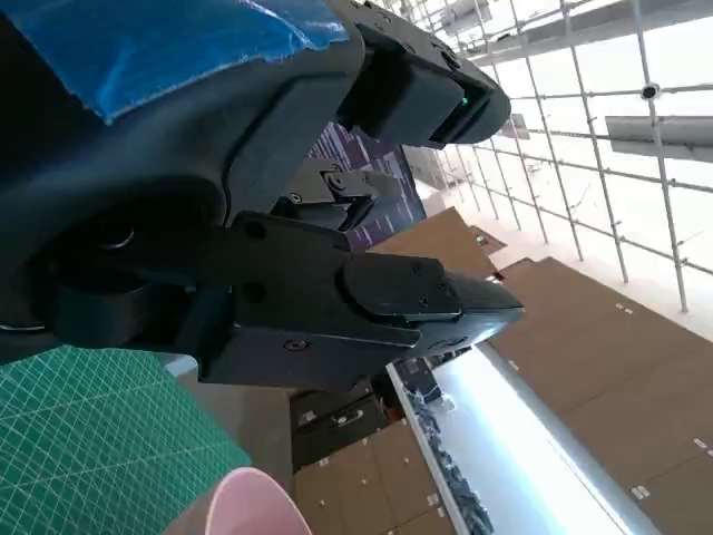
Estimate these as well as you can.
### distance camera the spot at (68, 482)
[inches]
11.2 in

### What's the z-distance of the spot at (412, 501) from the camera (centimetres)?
206.1 cm

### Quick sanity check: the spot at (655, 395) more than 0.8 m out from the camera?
yes

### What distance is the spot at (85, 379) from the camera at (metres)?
0.341 m

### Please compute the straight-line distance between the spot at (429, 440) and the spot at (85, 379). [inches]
95.0 in

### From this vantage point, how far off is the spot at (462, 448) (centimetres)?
247.5 cm

